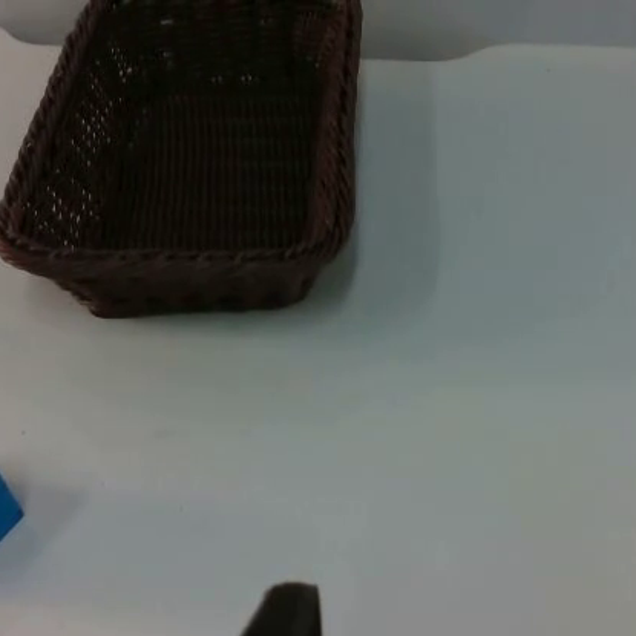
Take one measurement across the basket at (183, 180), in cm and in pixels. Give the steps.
Actual span ≈ 19.3 cm
Edge pixels: (19, 158), (353, 158)
Span in pixels = 353 - 19 = 334 px
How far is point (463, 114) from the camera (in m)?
0.679
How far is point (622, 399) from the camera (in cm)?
50.1
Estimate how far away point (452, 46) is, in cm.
75.2
